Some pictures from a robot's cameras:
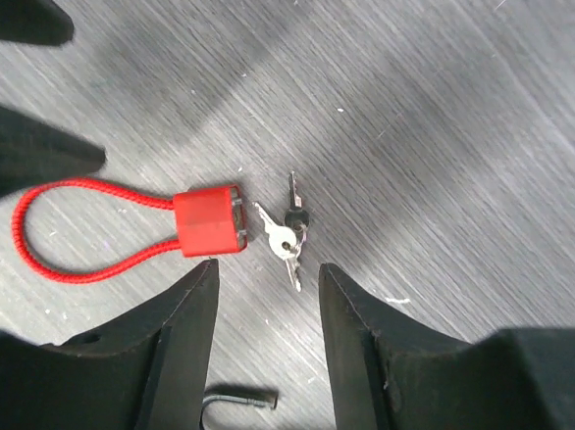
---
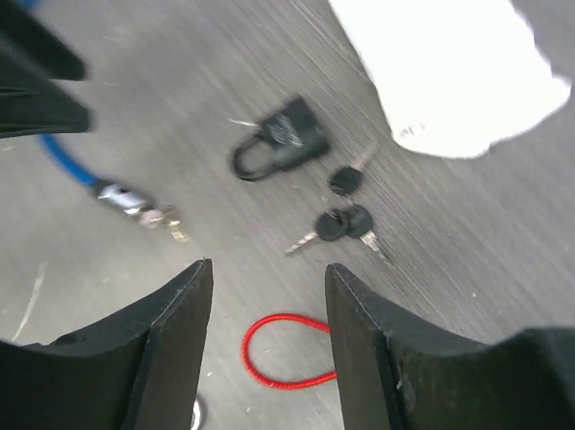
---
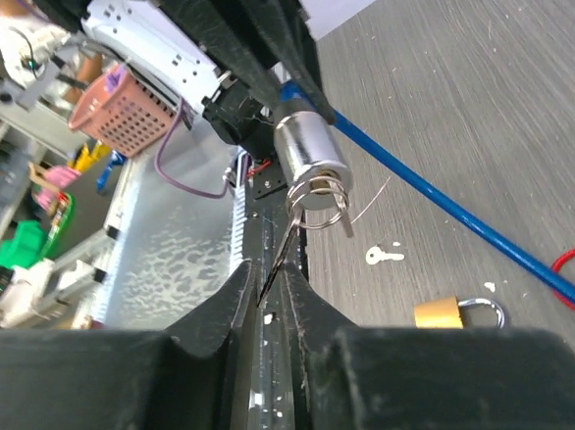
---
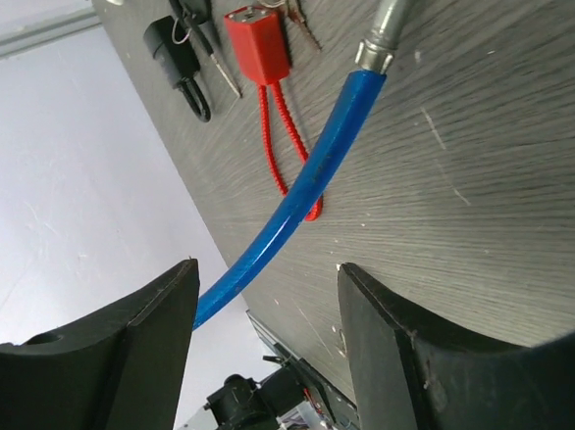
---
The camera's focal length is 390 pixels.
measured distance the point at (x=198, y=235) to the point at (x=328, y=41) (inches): 29
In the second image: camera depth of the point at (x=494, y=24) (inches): 12
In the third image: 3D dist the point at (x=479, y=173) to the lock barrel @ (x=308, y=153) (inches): 13
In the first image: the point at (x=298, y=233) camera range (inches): 8
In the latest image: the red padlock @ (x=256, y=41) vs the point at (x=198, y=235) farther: point at (x=198, y=235)
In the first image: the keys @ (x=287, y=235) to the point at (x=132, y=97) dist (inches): 4
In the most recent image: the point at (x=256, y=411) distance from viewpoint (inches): 22
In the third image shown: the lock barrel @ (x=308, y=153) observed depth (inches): 6
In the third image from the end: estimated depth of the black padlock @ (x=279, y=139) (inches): 13
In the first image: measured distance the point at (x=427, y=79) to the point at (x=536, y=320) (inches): 5
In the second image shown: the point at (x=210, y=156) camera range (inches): 15
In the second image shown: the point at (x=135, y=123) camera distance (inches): 15
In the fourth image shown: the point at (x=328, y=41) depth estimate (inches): 6
